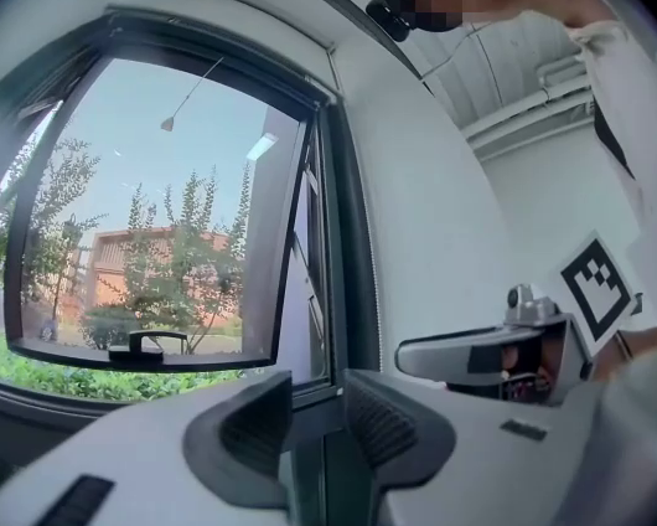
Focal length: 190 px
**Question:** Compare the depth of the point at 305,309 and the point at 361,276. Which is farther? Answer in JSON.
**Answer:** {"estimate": "point at 305,309"}

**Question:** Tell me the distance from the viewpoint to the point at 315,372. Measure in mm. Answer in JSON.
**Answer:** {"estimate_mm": 355}

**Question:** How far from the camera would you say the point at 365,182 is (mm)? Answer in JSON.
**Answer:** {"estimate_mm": 419}

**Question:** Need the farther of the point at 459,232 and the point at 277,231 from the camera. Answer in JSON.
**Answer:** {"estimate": "point at 277,231"}

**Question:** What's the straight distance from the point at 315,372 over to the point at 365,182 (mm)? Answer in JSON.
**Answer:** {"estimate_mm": 437}

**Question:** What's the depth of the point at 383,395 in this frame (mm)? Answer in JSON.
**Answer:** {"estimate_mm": 72}

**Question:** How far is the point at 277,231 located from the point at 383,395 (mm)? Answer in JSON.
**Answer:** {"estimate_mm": 468}

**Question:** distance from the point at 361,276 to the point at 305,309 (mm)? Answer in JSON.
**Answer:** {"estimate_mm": 147}

